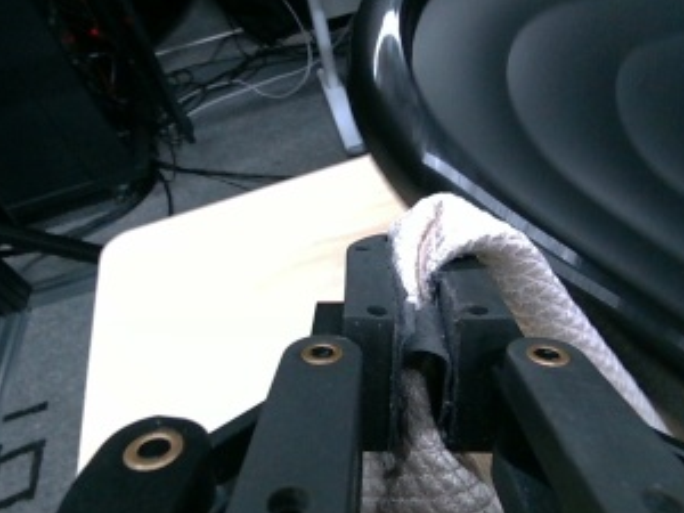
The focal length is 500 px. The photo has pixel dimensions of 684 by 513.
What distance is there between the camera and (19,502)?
37.76 inches

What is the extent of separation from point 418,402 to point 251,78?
1.974 m

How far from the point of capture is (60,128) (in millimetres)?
1303

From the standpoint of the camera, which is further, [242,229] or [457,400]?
[242,229]

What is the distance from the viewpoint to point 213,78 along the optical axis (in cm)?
193.6

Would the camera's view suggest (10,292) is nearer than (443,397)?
No

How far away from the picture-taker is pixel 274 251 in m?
0.395

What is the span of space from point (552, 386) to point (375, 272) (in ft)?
0.126

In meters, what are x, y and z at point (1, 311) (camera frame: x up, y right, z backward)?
(-0.138, -0.858, -1.274)

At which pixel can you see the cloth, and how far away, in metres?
(518, 288), 0.100 metres

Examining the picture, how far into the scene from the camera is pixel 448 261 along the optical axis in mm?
95

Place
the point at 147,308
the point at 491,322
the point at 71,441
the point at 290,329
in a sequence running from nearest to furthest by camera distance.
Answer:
the point at 491,322 → the point at 290,329 → the point at 147,308 → the point at 71,441

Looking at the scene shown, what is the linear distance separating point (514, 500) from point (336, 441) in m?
0.031

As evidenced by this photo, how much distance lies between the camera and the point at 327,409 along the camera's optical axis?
61mm

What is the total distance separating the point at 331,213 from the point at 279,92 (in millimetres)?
1506

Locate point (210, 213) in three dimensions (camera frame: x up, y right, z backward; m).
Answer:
(0.038, -0.115, -0.442)

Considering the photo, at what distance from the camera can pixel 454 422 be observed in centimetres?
8.0

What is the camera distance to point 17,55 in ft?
3.794
